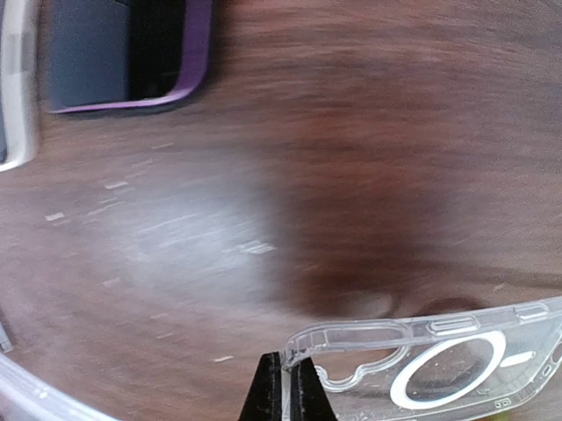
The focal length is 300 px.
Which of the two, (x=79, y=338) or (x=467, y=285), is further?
(x=79, y=338)

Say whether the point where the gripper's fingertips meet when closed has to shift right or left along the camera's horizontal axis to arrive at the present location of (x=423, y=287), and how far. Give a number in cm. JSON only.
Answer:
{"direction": "right", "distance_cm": 5.1}

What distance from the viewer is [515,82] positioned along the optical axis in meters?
0.075

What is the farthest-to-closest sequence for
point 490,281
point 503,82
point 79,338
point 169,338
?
1. point 79,338
2. point 169,338
3. point 490,281
4. point 503,82

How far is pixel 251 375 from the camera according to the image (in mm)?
132

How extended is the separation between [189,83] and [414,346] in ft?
0.384

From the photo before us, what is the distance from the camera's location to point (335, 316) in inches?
4.44

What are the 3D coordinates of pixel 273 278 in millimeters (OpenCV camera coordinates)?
(-4, 27, 112)

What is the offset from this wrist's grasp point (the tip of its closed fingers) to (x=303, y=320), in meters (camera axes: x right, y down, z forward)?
(0.006, -0.009, 0.024)

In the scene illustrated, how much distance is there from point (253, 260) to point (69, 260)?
10.7cm

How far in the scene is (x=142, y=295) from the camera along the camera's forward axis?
0.127 meters

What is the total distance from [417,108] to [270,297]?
0.088 metres

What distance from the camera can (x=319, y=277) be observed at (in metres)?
0.108

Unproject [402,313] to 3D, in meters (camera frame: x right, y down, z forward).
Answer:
(0.047, 0.042, 0.108)

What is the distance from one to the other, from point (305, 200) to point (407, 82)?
0.170 feet

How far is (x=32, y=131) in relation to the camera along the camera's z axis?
4.36 inches

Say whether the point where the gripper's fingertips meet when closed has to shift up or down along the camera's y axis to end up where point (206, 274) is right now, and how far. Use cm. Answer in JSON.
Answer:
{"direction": "up", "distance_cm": 2.8}

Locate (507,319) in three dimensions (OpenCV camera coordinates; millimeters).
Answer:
(87, 43, 88)

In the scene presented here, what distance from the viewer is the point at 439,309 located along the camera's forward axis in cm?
10.5

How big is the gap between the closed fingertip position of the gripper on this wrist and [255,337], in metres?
0.034

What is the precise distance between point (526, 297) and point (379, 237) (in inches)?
3.11

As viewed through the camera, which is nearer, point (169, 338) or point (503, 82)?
point (503, 82)

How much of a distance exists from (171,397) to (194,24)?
0.650 ft

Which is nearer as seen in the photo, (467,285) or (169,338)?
(467,285)

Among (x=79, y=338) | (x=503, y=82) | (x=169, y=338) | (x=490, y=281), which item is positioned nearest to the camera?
(x=503, y=82)

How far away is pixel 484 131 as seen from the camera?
0.271 feet

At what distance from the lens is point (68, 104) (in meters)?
0.092
